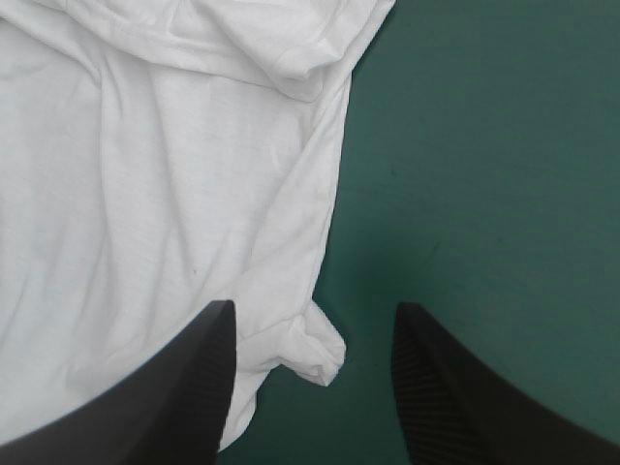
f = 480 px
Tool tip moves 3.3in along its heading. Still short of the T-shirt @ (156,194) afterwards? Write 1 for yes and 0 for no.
1
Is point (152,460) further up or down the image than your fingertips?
down
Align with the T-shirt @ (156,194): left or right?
left
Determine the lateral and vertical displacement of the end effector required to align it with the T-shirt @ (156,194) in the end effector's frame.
left: 4.1in / down: 1.2in
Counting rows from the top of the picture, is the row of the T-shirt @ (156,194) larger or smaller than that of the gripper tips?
smaller
